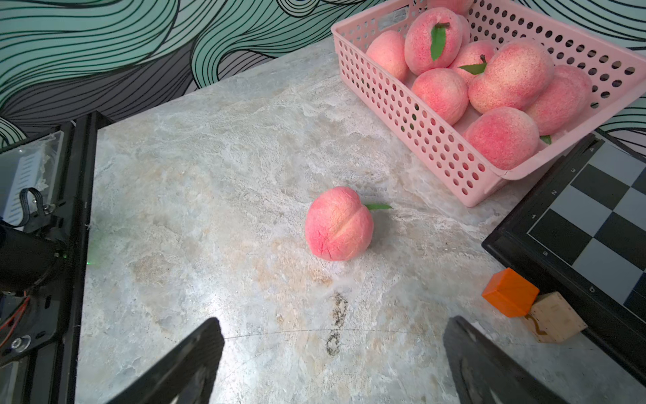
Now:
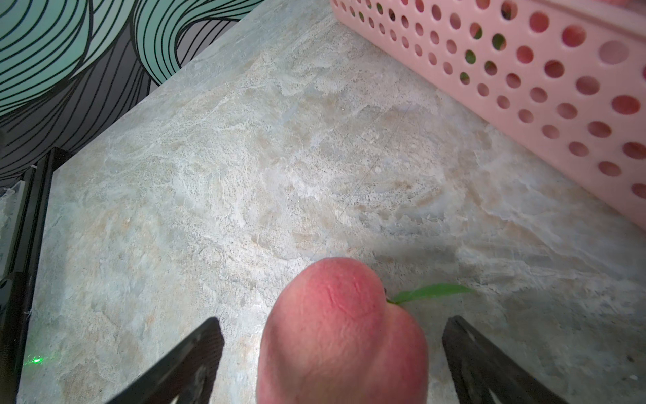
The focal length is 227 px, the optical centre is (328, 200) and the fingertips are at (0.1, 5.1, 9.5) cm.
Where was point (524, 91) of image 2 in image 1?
[422, 138]
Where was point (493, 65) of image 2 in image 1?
[412, 125]
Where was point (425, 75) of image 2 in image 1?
[386, 123]
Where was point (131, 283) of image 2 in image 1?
[188, 210]
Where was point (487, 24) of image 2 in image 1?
[410, 109]
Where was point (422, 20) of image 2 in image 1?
[387, 98]
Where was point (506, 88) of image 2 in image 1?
[417, 136]
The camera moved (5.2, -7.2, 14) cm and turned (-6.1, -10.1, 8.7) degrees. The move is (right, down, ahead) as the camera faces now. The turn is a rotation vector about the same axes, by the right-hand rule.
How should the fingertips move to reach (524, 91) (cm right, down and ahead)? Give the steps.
Match in image 1: (422, 138)
Lens distortion: small
Without the rotation = (422, 138) rotated by (6.1, 10.1, -8.7) degrees = (464, 85)
Disparity in x = 464 - 524 = -60 px
Pixels from centre = 464 - 328 = 136 px
Depth = (focal length · move right - pixels from centre · move ahead) / disparity = (227 · 5.2 - 136 · 14) / (-60) = (1180.4 - 1904) / (-60) = -723.6 / (-60) = 12.1 cm
Right of the camera ≈ 10.5 cm
Down from the camera ≈ -5.4 cm
Offset = (right, down, depth) - fingertips = (10.5, -5.4, 12.1) - (0.1, 5.1, 9.5) = (10.4, -10.5, 2.6) cm
Between the fingers? no
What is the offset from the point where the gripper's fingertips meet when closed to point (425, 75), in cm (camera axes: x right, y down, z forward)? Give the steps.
Match in image 1: (386, 123)
Lens distortion: small
Without the rotation = (386, 123) rotated by (6.1, 10.1, -8.7) degrees = (419, 77)
Disparity in x = 419 - 425 = -6 px, too small to triangulate
Depth ≈ 18.3 cm
Right of the camera ≈ 7.8 cm
Down from the camera ≈ -9.3 cm
Offset = (right, down, depth) - fingertips = (7.8, -9.3, 18.3) - (0.1, 5.1, 9.5) = (7.7, -14.4, 8.8) cm
Between the fingers? no
